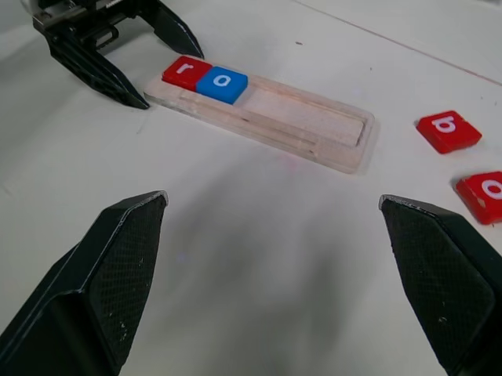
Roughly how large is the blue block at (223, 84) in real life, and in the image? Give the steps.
True span ≈ 3.3 cm
Opposite edges: (202, 78), (242, 91)
Apparent span = √((242 - 202)² + (91 - 78)²) = 42 px
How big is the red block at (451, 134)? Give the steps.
True span ≈ 3.2 cm
Opposite edges: (432, 115), (464, 147)
Apparent span = √((464 - 432)² + (147 - 115)²) = 45 px
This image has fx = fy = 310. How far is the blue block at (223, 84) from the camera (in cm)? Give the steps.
Distance = focal length · true span / apparent span = 310 · 3.3 / 42 = 24.4 cm
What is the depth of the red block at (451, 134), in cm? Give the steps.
Distance = focal length · true span / apparent span = 310 · 3.2 / 45 = 22.0 cm
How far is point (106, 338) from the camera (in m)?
0.063
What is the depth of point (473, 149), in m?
0.227
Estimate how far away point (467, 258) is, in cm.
6.3
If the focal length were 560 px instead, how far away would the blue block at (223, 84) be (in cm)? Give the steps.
Distance = focal length · true span / apparent span = 560 · 3.3 / 42 = 44.0 cm
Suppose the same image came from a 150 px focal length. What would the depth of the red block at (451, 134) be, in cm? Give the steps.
Distance = focal length · true span / apparent span = 150 · 3.2 / 45 = 10.7 cm
